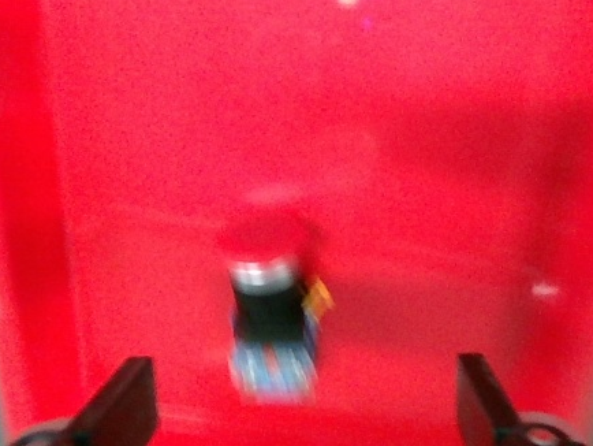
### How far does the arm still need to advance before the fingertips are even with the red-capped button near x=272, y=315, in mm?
55

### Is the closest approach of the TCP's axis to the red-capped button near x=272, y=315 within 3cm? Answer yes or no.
Yes.

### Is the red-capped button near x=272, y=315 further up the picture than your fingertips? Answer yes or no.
Yes.

